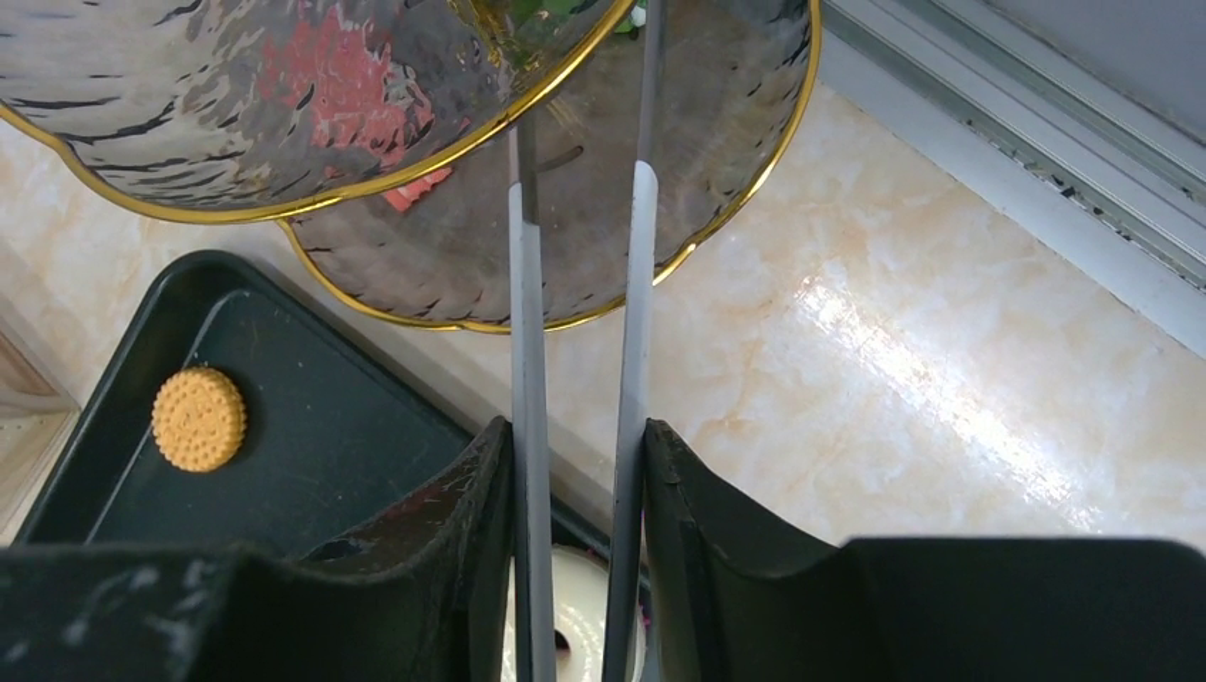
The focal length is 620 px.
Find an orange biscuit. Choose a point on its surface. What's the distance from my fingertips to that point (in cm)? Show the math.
Where the fingertips would meet: pixel (587, 430), depth: about 14.9 cm
Orange biscuit: pixel (198, 415), depth: about 28.4 cm
Forward = object depth - fingertip depth = 28.4 - 14.9 = 13.5 cm
Right of the fingertips: about -18.5 cm
Down from the fingertips: about 1.2 cm
Total distance = sqrt(forward^2 + right^2 + down^2) = sqrt(13.5^2 + (-18.5)^2 + 1.2^2) = 22.9 cm
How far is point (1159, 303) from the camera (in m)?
0.21
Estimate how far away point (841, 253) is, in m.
0.23
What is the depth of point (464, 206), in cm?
26.2
